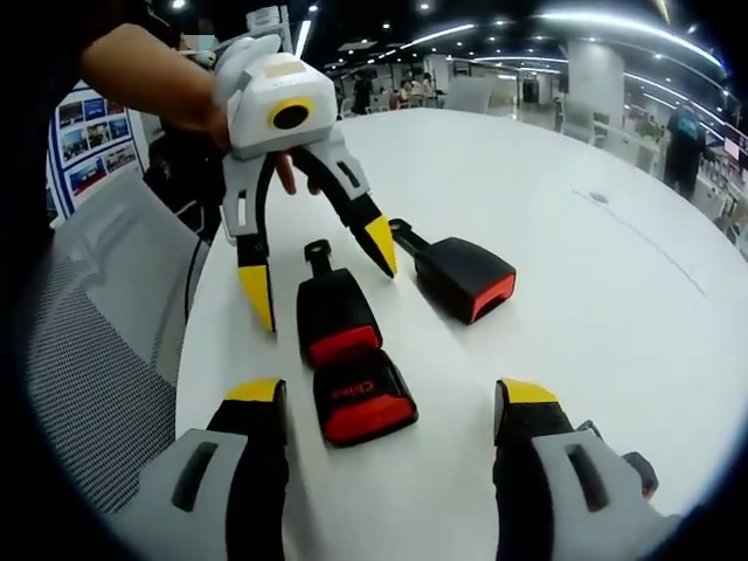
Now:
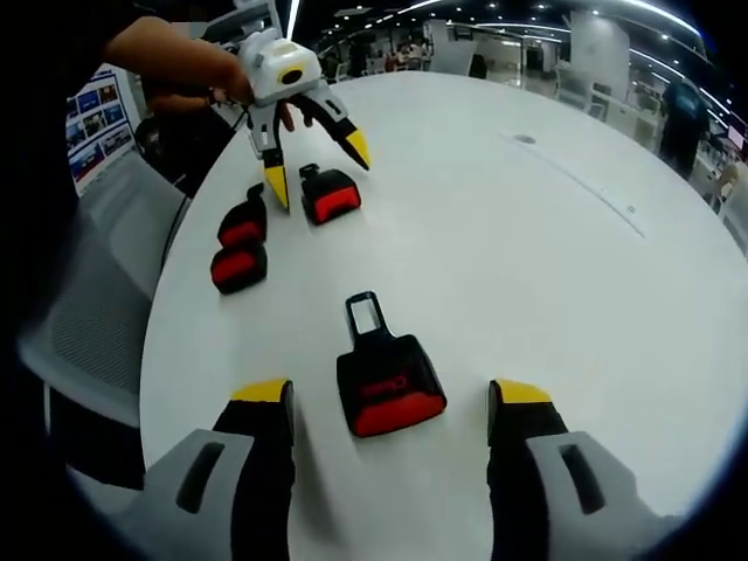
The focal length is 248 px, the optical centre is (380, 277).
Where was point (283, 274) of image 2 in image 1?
[446, 407]
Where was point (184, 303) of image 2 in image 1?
hidden
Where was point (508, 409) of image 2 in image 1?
on the gripper
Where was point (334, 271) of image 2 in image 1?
hidden
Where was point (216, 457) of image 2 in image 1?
on the gripper
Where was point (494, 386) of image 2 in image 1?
on the gripper
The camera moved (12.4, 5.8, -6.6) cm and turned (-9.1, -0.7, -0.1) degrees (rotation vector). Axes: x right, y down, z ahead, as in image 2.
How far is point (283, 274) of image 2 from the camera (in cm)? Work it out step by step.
In image 1: (446, 407)
Lens distortion: too large to triangulate
Depth ≈ 20.3 cm
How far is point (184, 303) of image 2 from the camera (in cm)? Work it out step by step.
In image 1: hidden, so can't triangulate
Depth ≈ 20.1 cm
